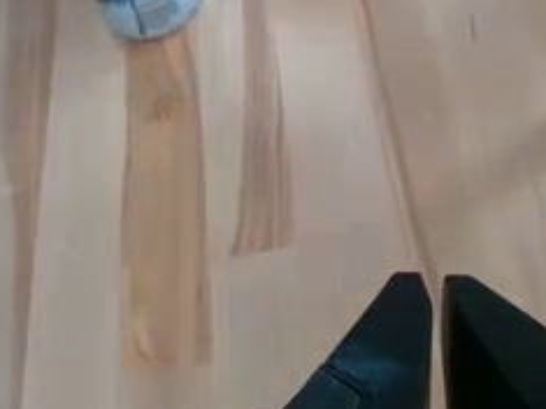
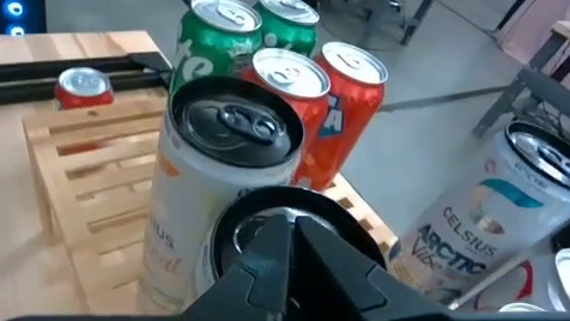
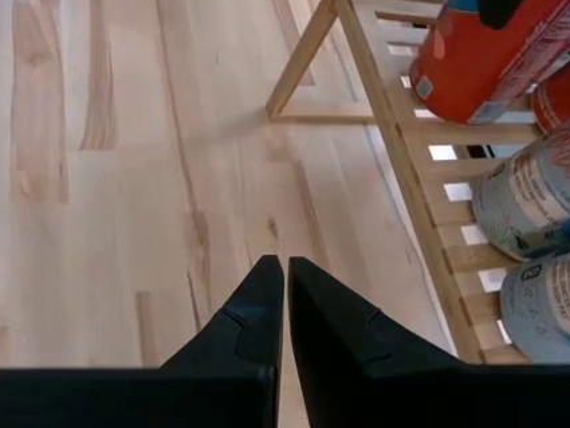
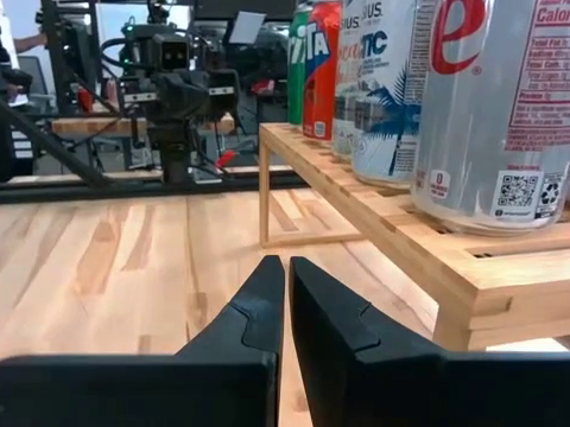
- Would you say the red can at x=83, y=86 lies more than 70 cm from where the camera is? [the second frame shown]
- No.
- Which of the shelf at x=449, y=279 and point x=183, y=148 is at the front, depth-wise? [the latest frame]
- The shelf at x=449, y=279.
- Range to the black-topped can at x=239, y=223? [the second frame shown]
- Roughly 11.7 cm.
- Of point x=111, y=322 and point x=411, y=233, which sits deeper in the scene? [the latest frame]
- Point x=111, y=322.
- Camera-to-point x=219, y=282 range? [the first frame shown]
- Roughly 35.8 cm.
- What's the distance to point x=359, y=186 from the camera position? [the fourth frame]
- Roughly 24.2 cm.
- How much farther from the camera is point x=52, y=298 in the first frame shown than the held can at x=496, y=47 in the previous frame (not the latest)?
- 14.9 cm.
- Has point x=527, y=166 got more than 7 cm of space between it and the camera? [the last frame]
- Yes.
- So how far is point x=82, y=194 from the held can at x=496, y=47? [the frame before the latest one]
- Roughly 30.6 cm.
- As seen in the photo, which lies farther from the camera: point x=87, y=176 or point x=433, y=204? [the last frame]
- Point x=87, y=176.
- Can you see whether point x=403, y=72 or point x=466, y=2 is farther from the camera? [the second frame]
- Point x=466, y=2.
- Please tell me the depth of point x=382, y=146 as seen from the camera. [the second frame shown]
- Roughly 235.6 cm.
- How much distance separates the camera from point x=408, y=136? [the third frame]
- Roughly 26.9 cm.
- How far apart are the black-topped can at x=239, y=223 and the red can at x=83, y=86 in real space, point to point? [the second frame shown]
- Roughly 39.7 cm.
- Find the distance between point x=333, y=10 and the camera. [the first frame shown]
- Roughly 43.3 cm.
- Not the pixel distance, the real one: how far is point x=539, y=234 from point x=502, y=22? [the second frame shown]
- Roughly 540.0 cm.
